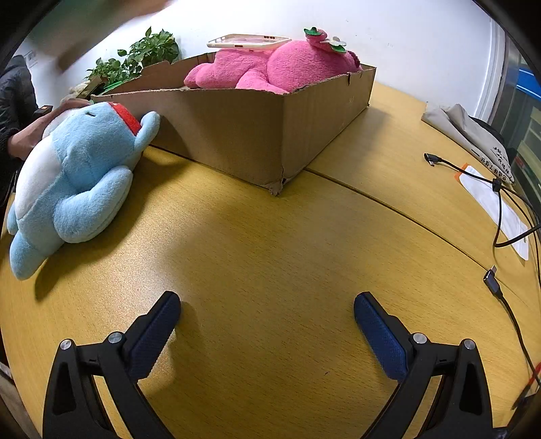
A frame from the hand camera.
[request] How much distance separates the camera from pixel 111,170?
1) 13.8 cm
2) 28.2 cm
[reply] 1
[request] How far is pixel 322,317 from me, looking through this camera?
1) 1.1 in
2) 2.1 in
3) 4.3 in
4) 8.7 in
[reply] 3
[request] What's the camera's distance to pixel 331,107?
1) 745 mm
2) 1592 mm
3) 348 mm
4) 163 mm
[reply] 4
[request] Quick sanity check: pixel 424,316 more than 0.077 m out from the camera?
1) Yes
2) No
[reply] 1
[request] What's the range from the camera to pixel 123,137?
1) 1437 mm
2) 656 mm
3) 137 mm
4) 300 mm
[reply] 3
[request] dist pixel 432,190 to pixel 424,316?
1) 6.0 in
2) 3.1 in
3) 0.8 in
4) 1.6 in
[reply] 1
